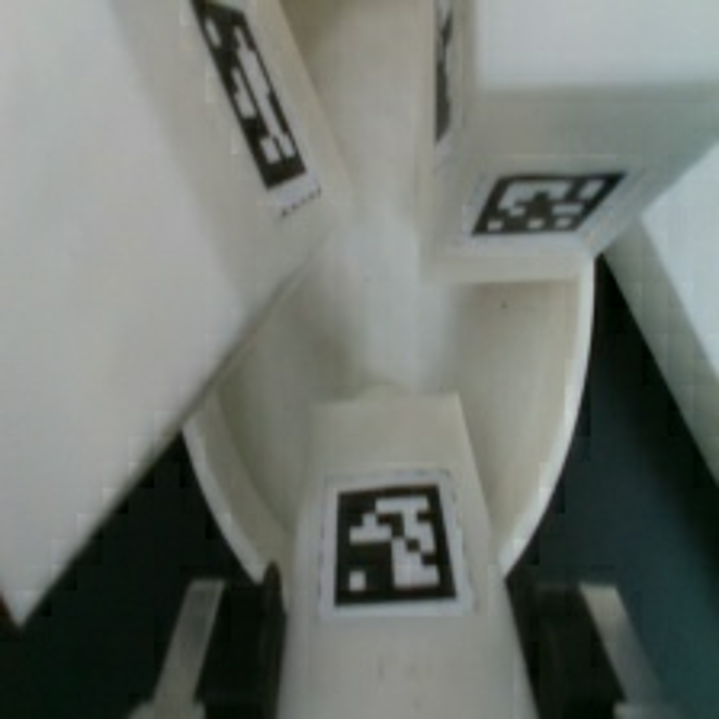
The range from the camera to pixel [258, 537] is 12.8 centimeters.
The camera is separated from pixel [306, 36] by 13.6 centimeters.
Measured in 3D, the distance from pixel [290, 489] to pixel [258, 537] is 1.6 centimeters.
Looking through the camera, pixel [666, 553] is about 15.5 centimeters away.
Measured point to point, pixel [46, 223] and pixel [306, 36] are 9.2 centimeters apart.
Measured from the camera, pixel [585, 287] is 12.1 centimeters away.
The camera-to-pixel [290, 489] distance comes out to 14.2 centimeters.
